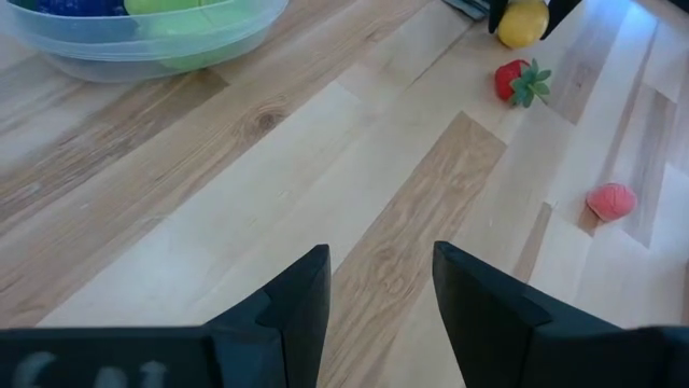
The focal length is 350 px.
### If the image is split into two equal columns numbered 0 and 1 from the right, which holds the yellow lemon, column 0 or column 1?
column 0

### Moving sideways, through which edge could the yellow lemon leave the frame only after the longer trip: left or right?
left

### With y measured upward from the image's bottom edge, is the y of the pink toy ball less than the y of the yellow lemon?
yes

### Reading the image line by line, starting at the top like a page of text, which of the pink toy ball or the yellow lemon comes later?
the pink toy ball

